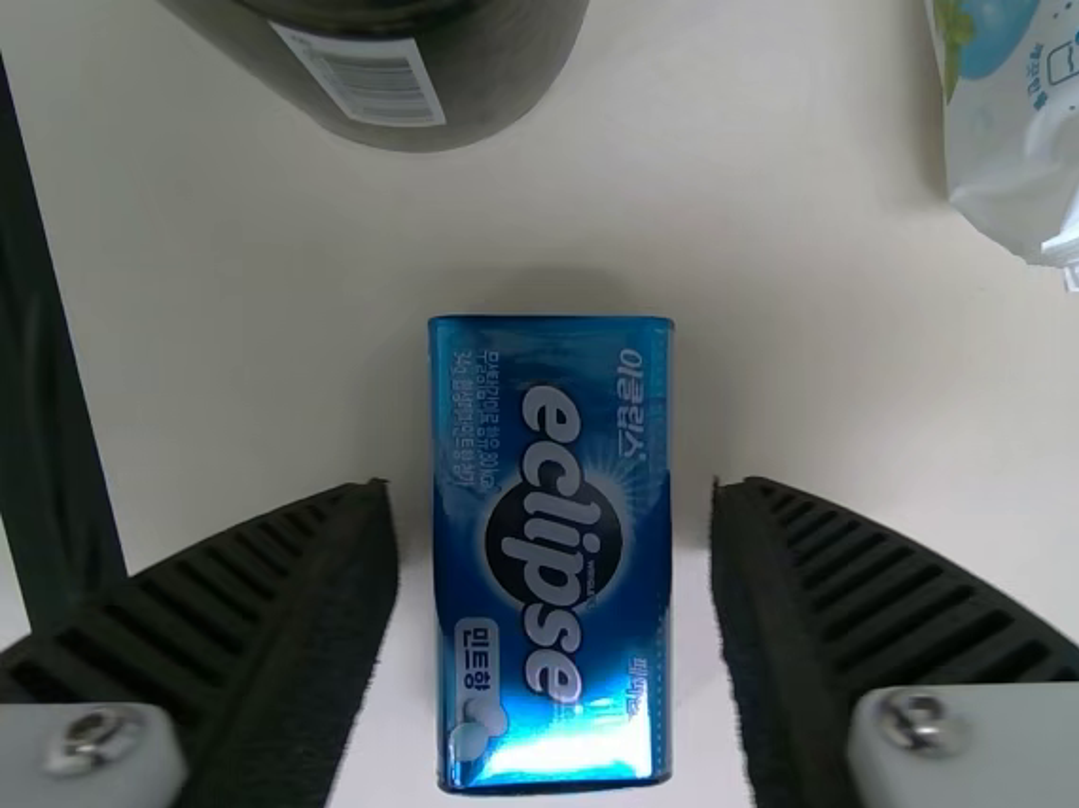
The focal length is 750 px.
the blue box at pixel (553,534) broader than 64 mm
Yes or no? No
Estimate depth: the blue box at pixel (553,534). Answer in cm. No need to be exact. 11 cm
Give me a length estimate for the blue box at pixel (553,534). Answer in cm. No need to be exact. 7 cm
